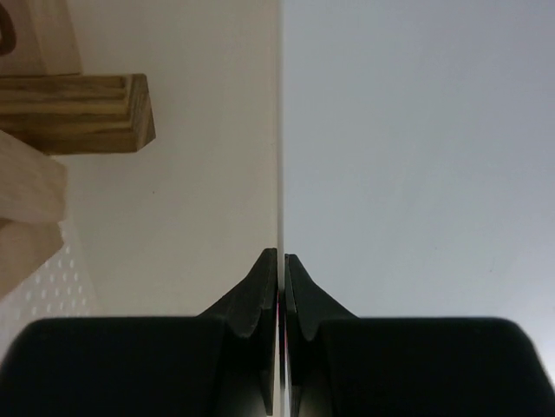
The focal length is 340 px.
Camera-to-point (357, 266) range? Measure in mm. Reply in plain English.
The scene depth at point (357, 266) is 578 millimeters.
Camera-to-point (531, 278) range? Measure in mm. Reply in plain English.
The scene depth at point (531, 278) is 656 millimeters.
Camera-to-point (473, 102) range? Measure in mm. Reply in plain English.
The scene depth at point (473, 102) is 511 millimeters.
